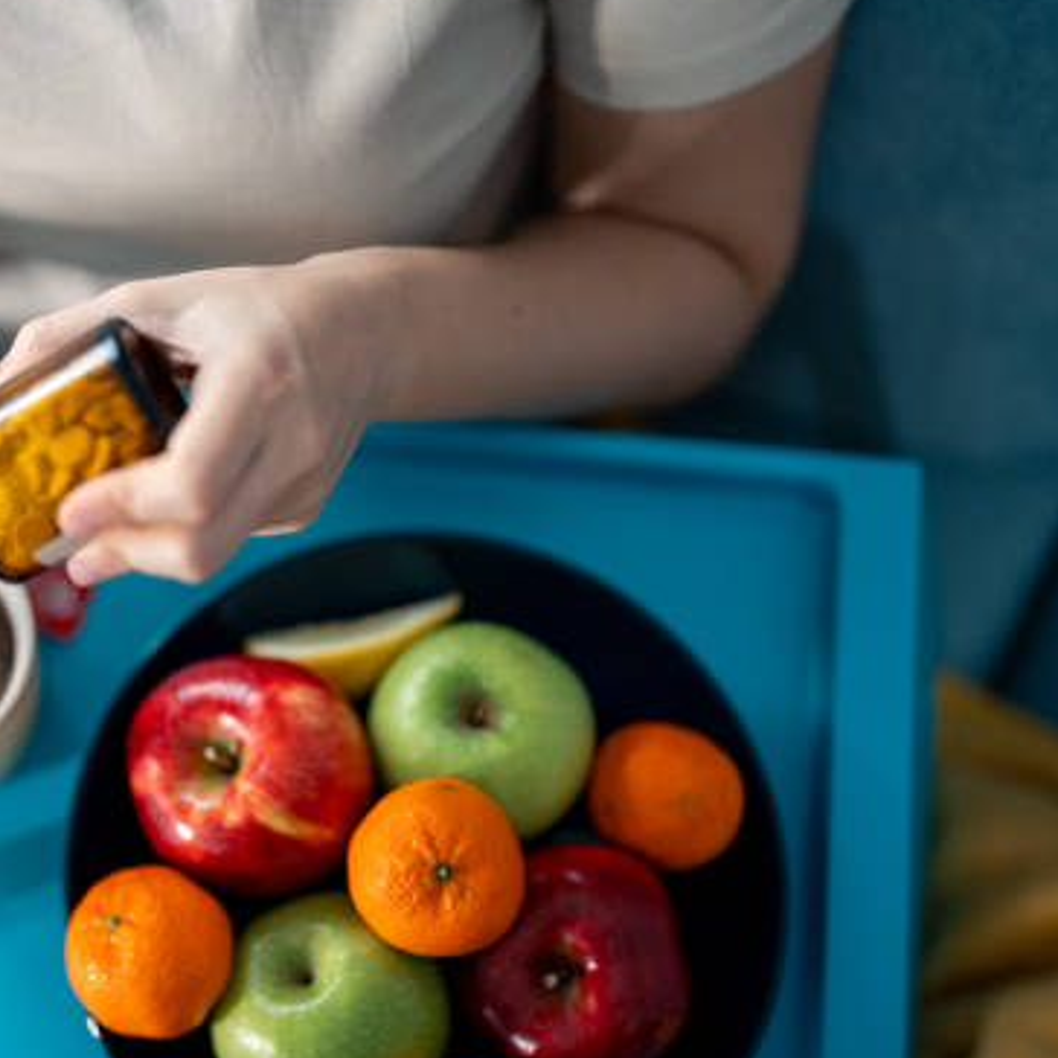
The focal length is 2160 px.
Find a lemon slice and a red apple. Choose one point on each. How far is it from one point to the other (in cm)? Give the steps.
Lemon slice: at (356, 640), depth ≈ 75.7 cm
Red apple: at (248, 774), depth ≈ 70.4 cm
Difference across the image ≈ 5.6 cm
Depth difference = 75.7 − 70.4 = 5.3 cm
Total distance = √(difference across the image² + depth difference²) = √(5.6² + 5.3²) = 7.7 cm
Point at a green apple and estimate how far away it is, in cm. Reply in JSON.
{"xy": [326, 1018], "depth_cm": 67.8}
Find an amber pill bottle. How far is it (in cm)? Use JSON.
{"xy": [24, 463], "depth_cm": 62.6}
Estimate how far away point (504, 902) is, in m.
0.680
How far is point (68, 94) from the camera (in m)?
0.730
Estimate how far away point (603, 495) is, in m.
0.836
